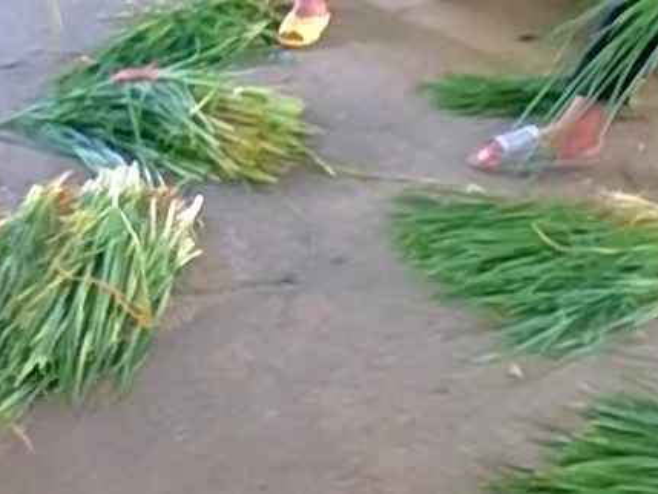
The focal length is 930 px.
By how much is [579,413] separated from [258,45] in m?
1.410

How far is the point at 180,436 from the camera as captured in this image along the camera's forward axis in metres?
1.167

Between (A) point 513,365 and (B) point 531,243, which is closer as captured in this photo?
(A) point 513,365

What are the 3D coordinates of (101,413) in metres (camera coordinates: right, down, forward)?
(-0.293, 0.215, 1.199)

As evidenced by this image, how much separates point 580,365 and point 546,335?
2.90 inches

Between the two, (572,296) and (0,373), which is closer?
(0,373)

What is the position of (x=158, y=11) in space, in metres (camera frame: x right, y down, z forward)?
(-0.433, -0.599, 2.366)

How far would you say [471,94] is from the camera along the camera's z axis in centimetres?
211.9

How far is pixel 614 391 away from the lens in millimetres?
1277

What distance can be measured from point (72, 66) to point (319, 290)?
3.206ft

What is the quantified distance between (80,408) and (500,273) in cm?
67.3

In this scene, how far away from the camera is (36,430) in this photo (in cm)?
116.4

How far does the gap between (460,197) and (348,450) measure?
652 millimetres

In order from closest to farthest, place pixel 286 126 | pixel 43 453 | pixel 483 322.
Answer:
1. pixel 43 453
2. pixel 483 322
3. pixel 286 126

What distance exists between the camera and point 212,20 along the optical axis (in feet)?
7.676

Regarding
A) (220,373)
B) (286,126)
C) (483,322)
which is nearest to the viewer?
(220,373)

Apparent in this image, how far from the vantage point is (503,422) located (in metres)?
1.220

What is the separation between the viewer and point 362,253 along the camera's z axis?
154.5cm

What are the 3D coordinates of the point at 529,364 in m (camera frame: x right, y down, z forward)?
(0.283, 0.165, 1.322)

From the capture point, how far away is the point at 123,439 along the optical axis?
3.817ft

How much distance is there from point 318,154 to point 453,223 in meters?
0.349

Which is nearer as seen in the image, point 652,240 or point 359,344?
point 359,344

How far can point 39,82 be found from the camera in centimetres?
208.6
